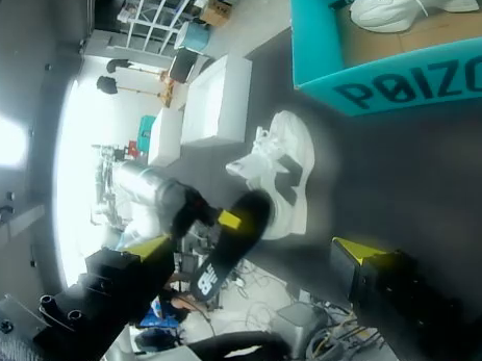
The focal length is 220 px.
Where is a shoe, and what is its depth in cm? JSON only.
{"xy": [278, 164], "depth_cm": 44.6}
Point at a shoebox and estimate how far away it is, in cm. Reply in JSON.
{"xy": [424, 62], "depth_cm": 17.2}
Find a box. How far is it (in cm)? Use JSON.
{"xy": [216, 13], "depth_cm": 268.4}
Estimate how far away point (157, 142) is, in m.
1.263
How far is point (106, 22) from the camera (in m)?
3.434
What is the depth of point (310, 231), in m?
0.451
